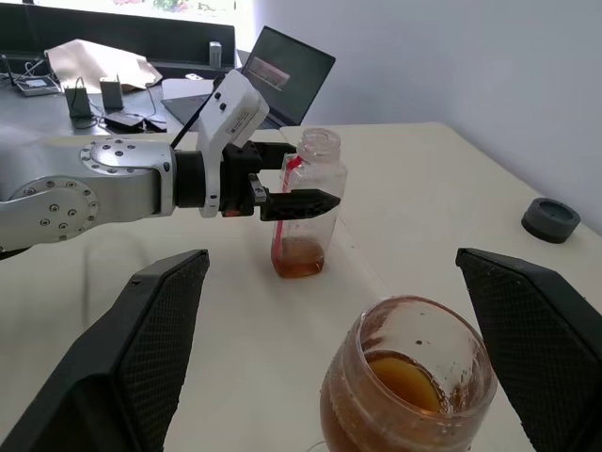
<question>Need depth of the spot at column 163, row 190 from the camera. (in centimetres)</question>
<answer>29.8cm</answer>
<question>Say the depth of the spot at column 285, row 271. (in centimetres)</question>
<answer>40.0cm</answer>
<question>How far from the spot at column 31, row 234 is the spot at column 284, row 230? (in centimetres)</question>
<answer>20.8cm</answer>
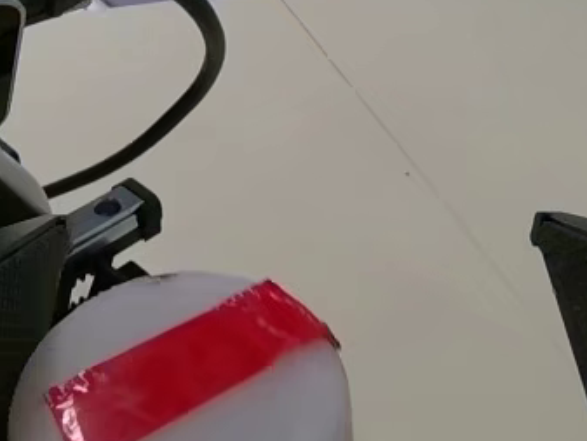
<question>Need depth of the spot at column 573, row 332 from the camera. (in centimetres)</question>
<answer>9.7cm</answer>
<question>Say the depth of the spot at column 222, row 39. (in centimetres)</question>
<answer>18.1cm</answer>
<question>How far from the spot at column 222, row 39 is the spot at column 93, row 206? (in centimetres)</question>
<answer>5.7cm</answer>
